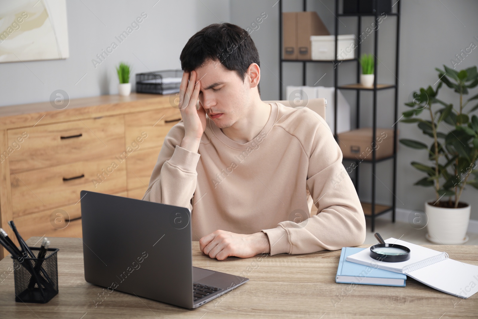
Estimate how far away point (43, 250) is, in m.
1.06
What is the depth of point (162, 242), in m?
1.03
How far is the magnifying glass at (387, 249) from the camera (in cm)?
120.6
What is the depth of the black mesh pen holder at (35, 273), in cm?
105.4
